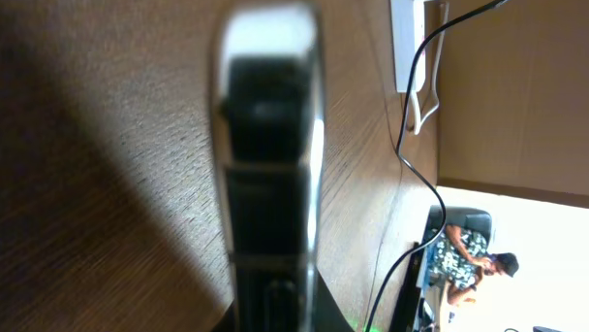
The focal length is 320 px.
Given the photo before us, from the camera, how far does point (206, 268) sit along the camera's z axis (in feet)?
0.437

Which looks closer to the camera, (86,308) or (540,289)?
(86,308)

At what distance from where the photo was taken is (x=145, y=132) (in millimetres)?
105

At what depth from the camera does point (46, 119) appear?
80mm

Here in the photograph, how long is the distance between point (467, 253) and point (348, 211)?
8.030 ft

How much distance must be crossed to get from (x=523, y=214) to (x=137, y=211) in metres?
2.919

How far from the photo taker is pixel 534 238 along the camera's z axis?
2371 millimetres

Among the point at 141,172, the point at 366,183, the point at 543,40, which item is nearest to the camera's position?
the point at 141,172

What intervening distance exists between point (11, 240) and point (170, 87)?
2.50 inches

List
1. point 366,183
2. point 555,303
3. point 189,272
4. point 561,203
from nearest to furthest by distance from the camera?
point 189,272, point 366,183, point 561,203, point 555,303

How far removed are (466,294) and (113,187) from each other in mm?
2896

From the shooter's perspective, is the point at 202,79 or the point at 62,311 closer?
the point at 62,311

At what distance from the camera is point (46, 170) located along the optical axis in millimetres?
81

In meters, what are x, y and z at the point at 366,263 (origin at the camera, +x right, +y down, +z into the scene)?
(0.075, 0.102, 0.330)

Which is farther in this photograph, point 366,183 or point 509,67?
point 509,67

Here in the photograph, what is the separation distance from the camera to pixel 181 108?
11.7 cm

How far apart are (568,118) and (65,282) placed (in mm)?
865

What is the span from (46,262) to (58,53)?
0.056 m

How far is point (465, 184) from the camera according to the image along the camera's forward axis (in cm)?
82.9

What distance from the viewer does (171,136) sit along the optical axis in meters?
0.114

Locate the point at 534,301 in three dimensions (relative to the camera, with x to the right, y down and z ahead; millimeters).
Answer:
(1821, 1026, 2387)

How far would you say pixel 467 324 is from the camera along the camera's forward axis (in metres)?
2.484

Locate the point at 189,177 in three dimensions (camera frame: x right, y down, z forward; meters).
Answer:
(-0.041, 0.004, 0.122)
